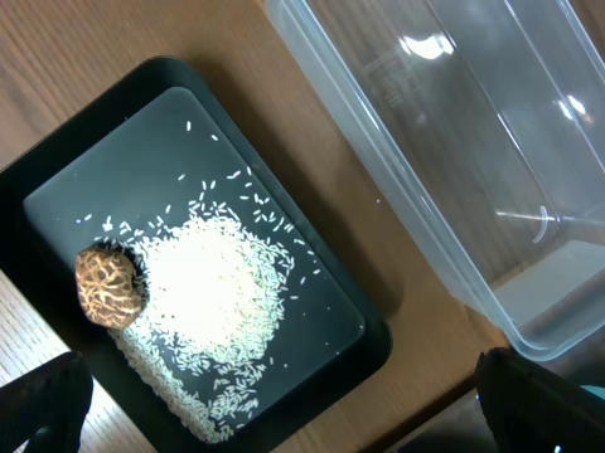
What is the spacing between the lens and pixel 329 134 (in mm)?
326

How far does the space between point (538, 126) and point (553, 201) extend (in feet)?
0.23

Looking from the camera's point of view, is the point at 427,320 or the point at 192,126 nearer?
the point at 192,126

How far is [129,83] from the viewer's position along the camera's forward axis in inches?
11.17

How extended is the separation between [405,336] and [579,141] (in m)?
0.19

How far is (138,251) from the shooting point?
0.31m

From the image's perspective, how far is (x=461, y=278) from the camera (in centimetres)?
25.2

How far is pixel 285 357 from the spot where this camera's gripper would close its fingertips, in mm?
249

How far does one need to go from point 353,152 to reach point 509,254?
157 millimetres

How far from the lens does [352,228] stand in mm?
333

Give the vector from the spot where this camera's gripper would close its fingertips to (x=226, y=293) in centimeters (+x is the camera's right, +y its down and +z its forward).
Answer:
(-5.6, 2.0, 22.8)

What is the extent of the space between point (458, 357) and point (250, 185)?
0.23 metres

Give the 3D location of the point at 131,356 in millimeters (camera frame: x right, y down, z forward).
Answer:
(-137, 104, 320)

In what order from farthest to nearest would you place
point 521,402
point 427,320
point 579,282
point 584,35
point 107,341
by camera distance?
1. point 427,320
2. point 107,341
3. point 579,282
4. point 584,35
5. point 521,402

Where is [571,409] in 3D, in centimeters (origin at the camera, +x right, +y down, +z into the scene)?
(4.4, 3.0, 6.8)

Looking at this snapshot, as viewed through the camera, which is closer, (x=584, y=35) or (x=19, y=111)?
(x=584, y=35)

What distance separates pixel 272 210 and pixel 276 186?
0.063ft

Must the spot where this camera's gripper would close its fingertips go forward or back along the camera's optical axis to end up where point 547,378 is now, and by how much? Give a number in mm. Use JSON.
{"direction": "back", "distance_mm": 17}

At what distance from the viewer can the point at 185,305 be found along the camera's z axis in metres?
0.32

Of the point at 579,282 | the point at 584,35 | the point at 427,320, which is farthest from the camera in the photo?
the point at 427,320

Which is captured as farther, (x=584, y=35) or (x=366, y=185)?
(x=366, y=185)

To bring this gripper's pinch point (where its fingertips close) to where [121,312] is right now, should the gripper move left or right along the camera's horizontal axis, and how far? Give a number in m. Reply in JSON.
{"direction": "left", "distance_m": 0.128}

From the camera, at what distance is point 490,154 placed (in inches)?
13.38

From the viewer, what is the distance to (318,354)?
0.34 metres

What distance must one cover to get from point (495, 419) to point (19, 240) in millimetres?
337

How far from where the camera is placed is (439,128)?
13.15 inches

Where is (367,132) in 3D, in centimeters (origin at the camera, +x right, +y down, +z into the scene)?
(4.0, -5.9, 25.9)
